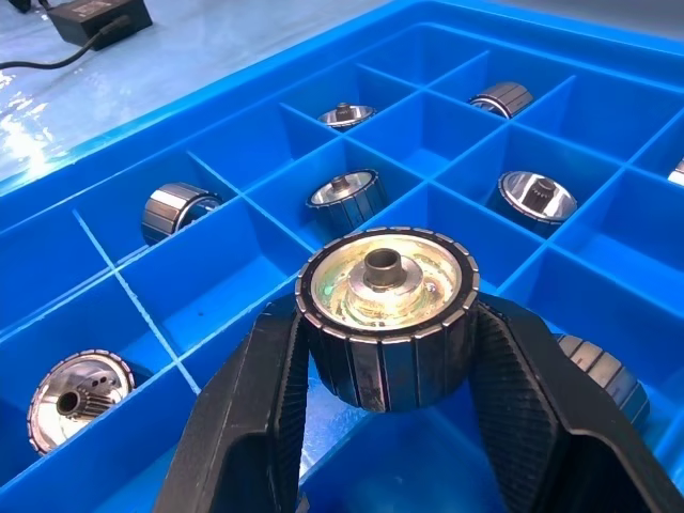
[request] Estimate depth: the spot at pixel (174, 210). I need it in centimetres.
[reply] The spot at pixel (174, 210) sits about 17.1 cm away.
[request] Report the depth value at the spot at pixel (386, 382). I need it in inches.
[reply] Roughly 3.1 in from the viewpoint.
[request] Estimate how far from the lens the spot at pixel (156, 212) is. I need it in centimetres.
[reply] I'd estimate 17.3 cm.
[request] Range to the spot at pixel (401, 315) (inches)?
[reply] Roughly 3.1 in.
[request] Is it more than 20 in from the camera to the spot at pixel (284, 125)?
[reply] Nope
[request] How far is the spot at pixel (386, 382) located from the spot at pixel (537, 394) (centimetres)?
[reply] approx 2.7 cm
